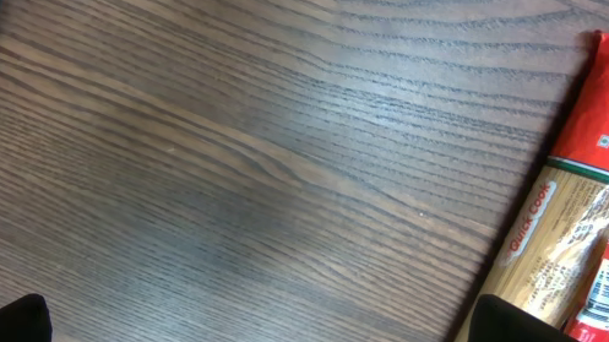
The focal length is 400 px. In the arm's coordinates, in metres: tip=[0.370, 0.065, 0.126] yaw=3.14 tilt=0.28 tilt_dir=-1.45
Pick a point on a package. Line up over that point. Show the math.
Package: pixel (588, 182)
Spot straight below the gripper: (260, 195)
Error right in the image ≈ 0.164 m
Error up in the image ≈ 0.015 m
Image right, in the arm's axes = (cos(yaw), sin(yaw)) = (cos(3.14), sin(3.14)) = (-1.000, 0.002)
Image up, in the arm's axes = (-sin(yaw), cos(yaw)) = (-0.002, -1.000)
Move = error right × image right + error up × image up = 0.164 × (-1.000, 0.002) + 0.015 × (-0.002, -1.000) = (-0.164, -0.015) m
New position = tip + move = (0.370, 0.065) + (-0.164, -0.015) = (0.206, 0.050) m
Distance to move = √((-0.164)² + (-0.015)²) = 0.165 m
Lined up already (within 0.02 m)? 0.165 ≥ 0.02, so no
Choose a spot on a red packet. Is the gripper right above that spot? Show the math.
Red packet: pixel (604, 324)
Spot straight below the gripper: (260, 195)
Error right in the image ≈ 0.166 m
Error up in the image ≈ -0.051 m
Image right, in the arm's axes = (cos(yaw), sin(yaw)) = (cos(3.14), sin(3.14)) = (-1.000, 0.002)
Image up, in the arm's axes = (-sin(yaw), cos(yaw)) = (-0.002, -1.000)
Move = error right × image right + error up × image up = 0.166 × (-1.000, 0.002) + (-0.051) × (-0.002, -1.000) = (-0.166, 0.051) m
New position = tip + move = (0.370, 0.065) + (-0.166, 0.051) = (0.204, 0.116) m
Distance to move = √((-0.166)² + 0.051²) = 0.174 m
Lined up (within 0.02 m)? 0.174 ≥ 0.02, so no
